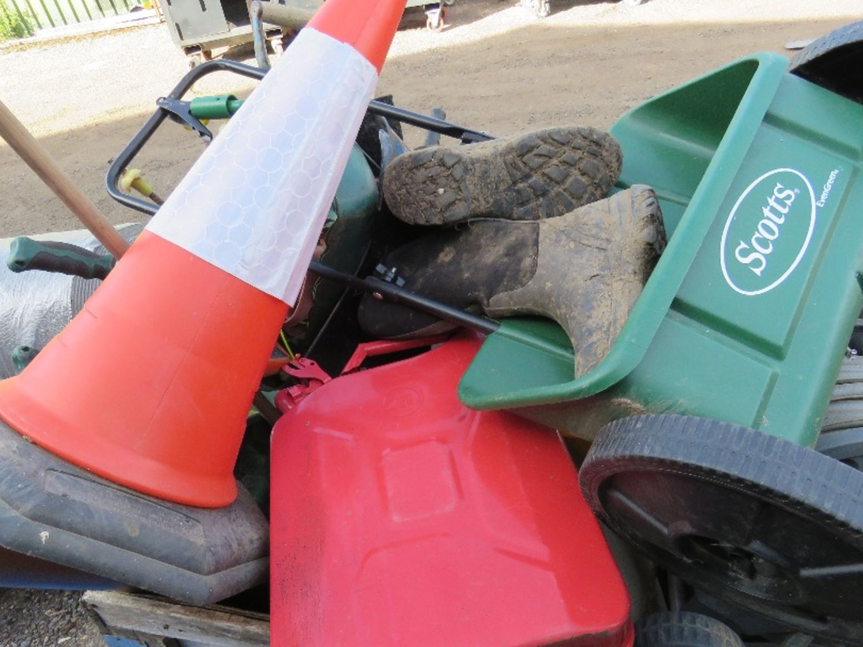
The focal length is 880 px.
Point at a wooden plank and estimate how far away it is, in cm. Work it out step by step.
Location: (176, 618)
Endpoints: (84, 601), (265, 631)
Apparent span = √((265 - 84)² + (631 - 601)²) = 183 px
Real span ≈ 19.2 cm
Distance = focal length × real span / apparent span = 880 × 19.2 / 183 = 92.3 cm
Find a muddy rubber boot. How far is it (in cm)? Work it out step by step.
Location: (533, 272)
Endpoints: (363, 300), (663, 248)
Apparent span = √((663 - 363)² + (300 - 248)²) = 304 px
Real span ≈ 35.1 cm
Distance = focal length × real span / apparent span = 880 × 35.1 / 304 = 101.6 cm
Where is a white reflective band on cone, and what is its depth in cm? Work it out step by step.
Location: (274, 167)
Endpoints: (217, 265), (345, 44)
Apparent span = √((345 - 217)² + (265 - 44)²) = 255 px
Real span ≈ 26.3 cm
Distance = focal length × real span / apparent span = 880 × 26.3 / 255 = 90.8 cm
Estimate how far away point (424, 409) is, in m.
1.015
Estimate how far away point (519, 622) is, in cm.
82.0
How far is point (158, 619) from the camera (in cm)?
92.8
